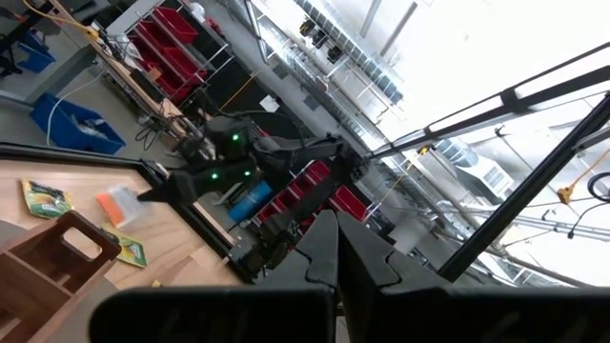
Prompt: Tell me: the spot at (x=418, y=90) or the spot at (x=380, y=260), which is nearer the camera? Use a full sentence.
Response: Of the two, the spot at (x=418, y=90) and the spot at (x=380, y=260), the one nearest the camera is the spot at (x=380, y=260).

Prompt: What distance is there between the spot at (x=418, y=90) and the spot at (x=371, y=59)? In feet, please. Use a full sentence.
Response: distance from the spot at (x=418, y=90) to the spot at (x=371, y=59) is roughly 2.3 feet

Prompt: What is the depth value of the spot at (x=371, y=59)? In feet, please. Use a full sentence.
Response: The camera's distance to the spot at (x=371, y=59) comes out to 12.3 feet.

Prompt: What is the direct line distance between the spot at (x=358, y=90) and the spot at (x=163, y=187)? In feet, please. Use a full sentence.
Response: A straight line from the spot at (x=358, y=90) to the spot at (x=163, y=187) would be 13.2 feet long.

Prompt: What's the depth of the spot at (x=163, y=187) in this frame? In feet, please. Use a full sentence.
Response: The estimated depth of the spot at (x=163, y=187) from the camera is 1.8 feet.

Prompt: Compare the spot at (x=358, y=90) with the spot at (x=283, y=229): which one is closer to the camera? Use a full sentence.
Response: Between the spot at (x=358, y=90) and the spot at (x=283, y=229), the one more in the foreground is the spot at (x=283, y=229).

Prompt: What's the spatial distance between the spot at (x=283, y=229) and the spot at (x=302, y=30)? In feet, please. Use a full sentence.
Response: Between the spot at (x=283, y=229) and the spot at (x=302, y=30), the distance is 13.5 feet.

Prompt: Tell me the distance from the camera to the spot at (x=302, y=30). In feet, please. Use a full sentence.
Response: The spot at (x=302, y=30) sits 13.9 feet from the camera.

